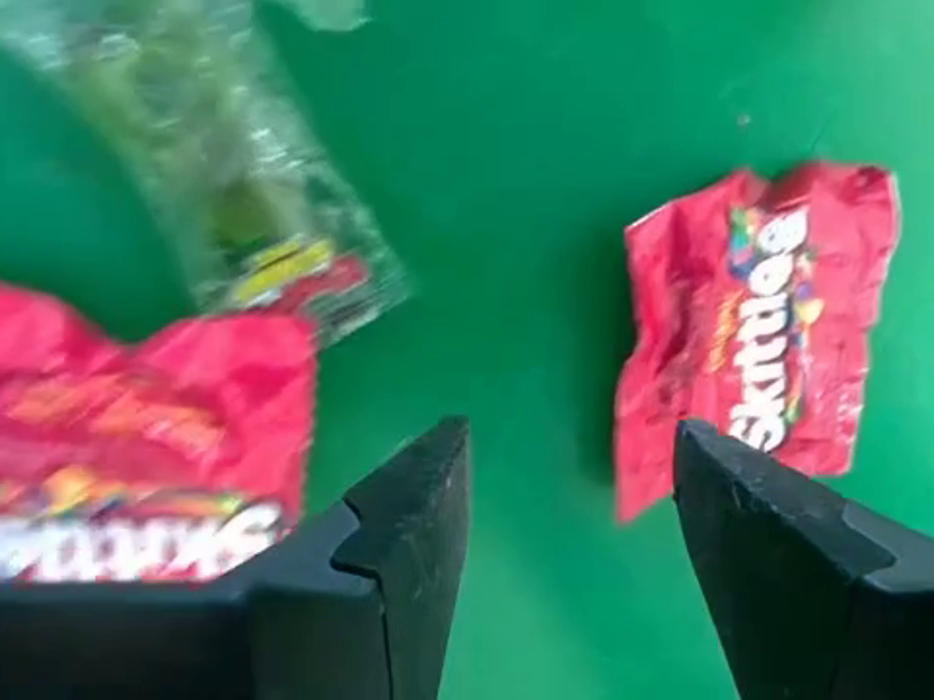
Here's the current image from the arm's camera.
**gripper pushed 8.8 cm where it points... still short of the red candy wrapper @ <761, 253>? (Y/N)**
N

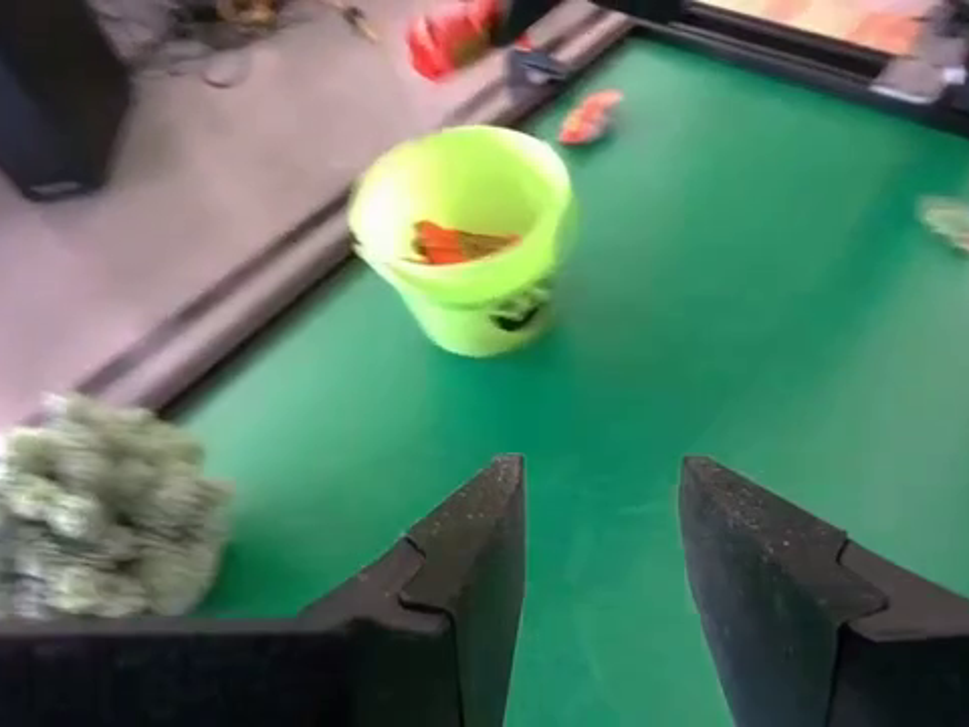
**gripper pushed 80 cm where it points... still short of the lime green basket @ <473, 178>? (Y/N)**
N

